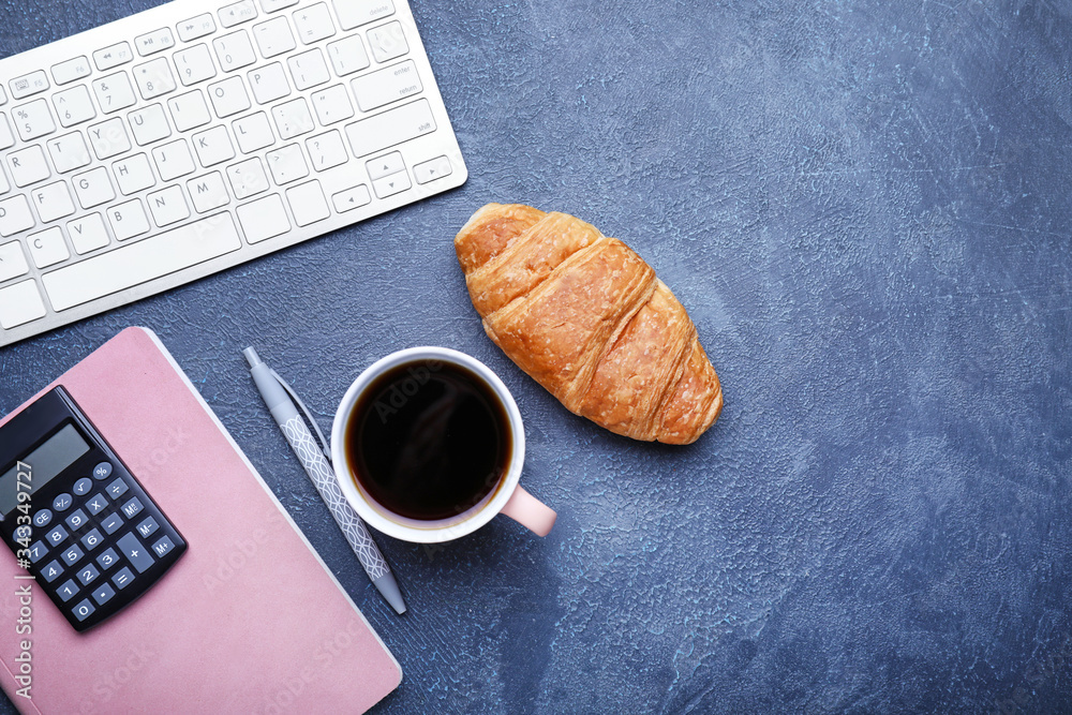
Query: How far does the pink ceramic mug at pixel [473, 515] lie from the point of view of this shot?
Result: 31.9 centimeters from the camera.
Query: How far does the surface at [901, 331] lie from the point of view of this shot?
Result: 36.9 centimeters from the camera.
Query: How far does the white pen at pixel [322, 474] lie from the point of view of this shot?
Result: 34.4 centimeters from the camera.
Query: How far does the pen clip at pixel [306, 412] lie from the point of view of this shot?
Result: 34.9 centimeters from the camera.
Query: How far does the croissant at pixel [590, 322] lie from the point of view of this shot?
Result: 32.4 centimeters from the camera.
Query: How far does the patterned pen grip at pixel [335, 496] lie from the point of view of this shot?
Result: 34.4 centimeters from the camera.
